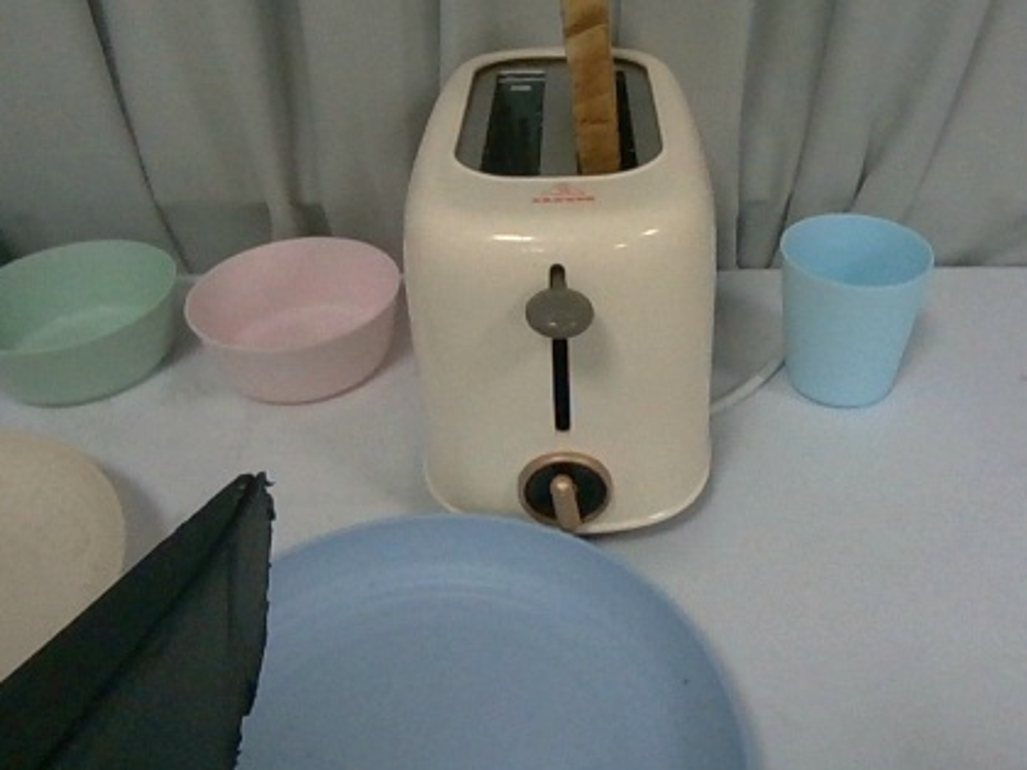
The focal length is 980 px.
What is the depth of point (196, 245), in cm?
62.0
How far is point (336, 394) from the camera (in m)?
0.53
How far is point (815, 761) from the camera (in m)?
0.34
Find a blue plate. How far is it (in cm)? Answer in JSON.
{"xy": [478, 675], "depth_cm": 37.0}
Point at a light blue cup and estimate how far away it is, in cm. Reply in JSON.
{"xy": [852, 345], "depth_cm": 48.5}
